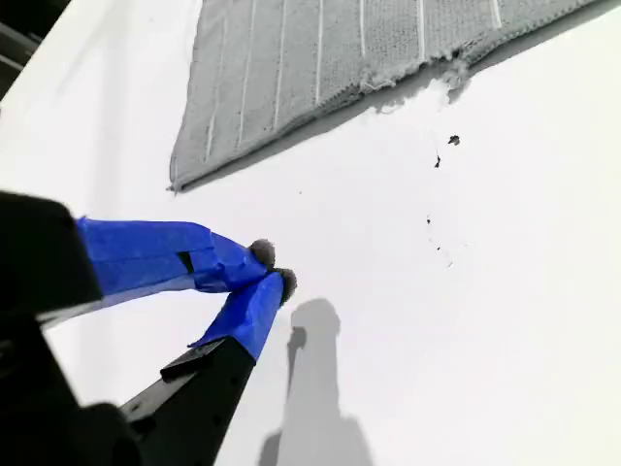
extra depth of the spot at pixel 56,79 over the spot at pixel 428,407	39 centimetres
